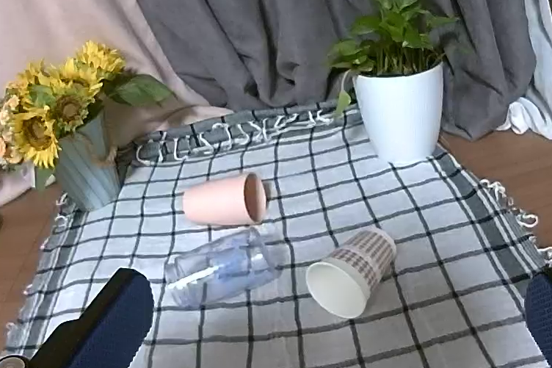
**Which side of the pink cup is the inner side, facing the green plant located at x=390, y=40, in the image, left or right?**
right

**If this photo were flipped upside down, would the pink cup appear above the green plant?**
yes

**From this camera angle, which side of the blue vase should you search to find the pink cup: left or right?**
right

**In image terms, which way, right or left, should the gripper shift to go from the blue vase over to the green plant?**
right

